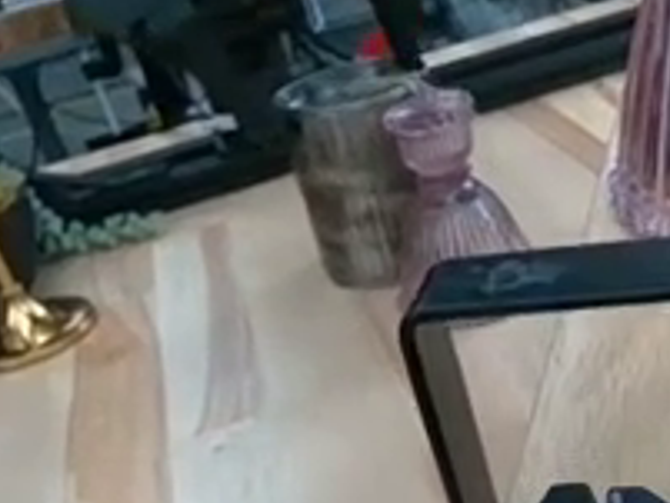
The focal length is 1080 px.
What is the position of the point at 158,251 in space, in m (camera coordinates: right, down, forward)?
(-0.101, 0.002, 0.672)

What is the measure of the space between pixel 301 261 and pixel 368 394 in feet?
0.527

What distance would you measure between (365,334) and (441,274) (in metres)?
0.392

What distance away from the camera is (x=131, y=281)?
638 millimetres

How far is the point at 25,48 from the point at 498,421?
176.6 cm

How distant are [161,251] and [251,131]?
0.167 metres

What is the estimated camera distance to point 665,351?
0.143 m

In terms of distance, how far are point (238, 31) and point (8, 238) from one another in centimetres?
18.8

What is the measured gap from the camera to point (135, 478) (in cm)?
44.2

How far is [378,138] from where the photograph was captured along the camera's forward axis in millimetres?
504

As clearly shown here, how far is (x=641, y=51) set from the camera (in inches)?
7.04

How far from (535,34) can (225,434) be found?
45.4 centimetres

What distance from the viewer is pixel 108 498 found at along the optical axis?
0.432 meters

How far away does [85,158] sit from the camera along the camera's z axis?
31.69 inches

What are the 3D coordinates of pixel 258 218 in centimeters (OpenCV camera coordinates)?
(-4.2, -1.8, 67.4)

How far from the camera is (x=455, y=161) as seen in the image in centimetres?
48.4

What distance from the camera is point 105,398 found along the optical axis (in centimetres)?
51.2

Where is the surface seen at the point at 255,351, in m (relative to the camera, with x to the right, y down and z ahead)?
(-0.035, 0.048, 0.515)
